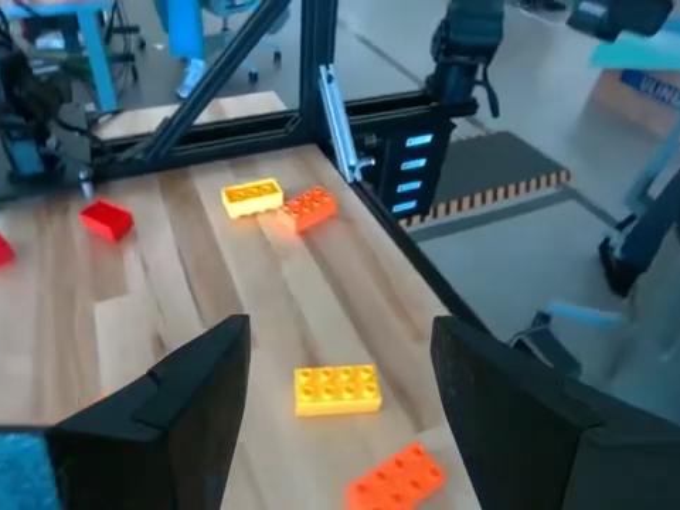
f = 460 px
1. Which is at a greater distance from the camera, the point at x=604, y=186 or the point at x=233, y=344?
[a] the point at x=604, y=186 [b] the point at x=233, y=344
[a] the point at x=604, y=186
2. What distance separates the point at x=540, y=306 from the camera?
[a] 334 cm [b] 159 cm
[b] 159 cm
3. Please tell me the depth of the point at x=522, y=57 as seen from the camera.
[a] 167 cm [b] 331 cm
[b] 331 cm
